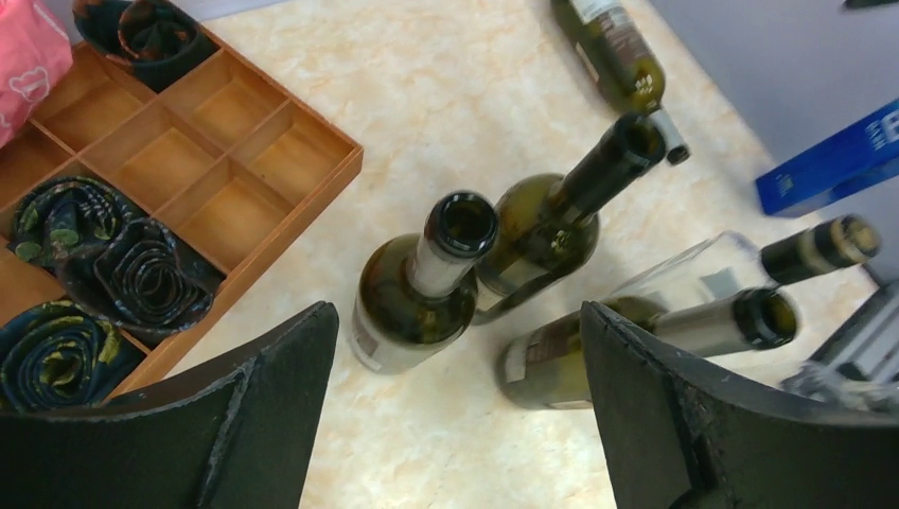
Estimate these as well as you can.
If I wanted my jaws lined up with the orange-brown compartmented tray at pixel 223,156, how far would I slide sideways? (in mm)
About 215 millimeters to the left, I think.

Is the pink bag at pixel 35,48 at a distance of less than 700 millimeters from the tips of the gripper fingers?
yes

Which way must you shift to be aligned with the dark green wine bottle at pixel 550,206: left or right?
Going by the photo, right.

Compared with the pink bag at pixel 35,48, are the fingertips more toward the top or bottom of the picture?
The fingertips are nearer the bottom of the picture than the pink bag at pixel 35,48.

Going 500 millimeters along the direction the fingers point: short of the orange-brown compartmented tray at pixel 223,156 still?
no

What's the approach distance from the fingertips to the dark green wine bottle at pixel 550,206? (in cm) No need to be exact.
About 12 centimeters, forward only.

